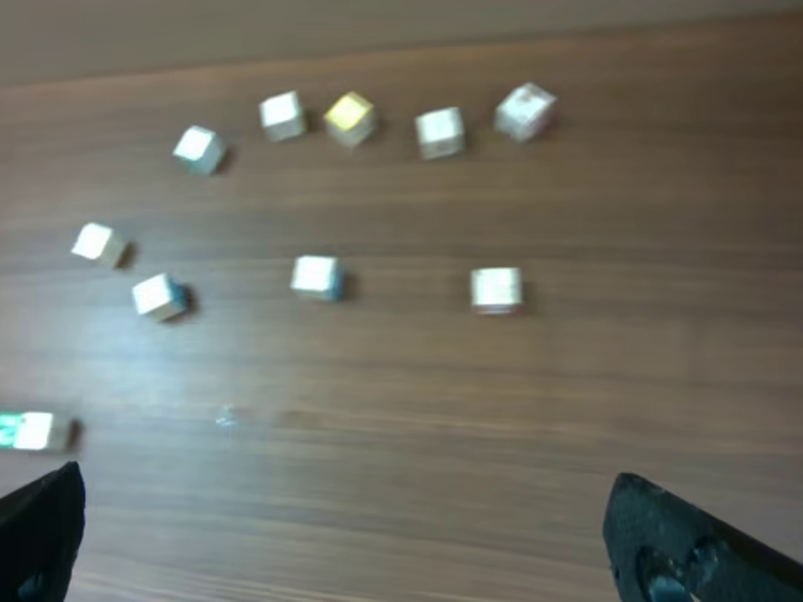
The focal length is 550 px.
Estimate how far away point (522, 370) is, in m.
0.439
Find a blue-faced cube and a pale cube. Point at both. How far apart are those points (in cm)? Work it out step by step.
Blue-faced cube: pixel (203, 149), depth ≈ 52.8 cm
Pale cube: pixel (526, 109), depth ≈ 47.6 cm
Gap across the image ≈ 29.8 cm
Depth gap = 52.8 - 47.6 = 5.2 cm
Distance = sqrt(gap across the image^2 + depth gap^2) = sqrt(29.8^2 + 5.2^2) = 30.3 cm
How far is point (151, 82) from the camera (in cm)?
60.3
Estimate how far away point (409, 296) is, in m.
0.474
